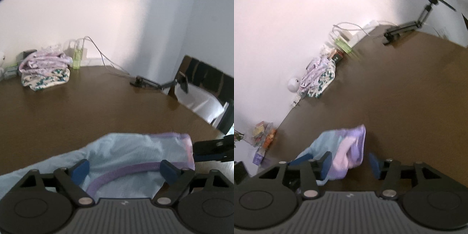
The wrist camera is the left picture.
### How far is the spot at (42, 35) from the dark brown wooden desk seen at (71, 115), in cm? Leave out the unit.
47.6

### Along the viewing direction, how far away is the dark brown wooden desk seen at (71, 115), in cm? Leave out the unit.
25.4

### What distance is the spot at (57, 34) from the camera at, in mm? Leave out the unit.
484

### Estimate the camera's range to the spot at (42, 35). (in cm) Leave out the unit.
44.6

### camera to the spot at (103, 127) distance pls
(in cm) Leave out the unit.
23.8

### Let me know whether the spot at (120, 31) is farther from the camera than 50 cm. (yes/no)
yes

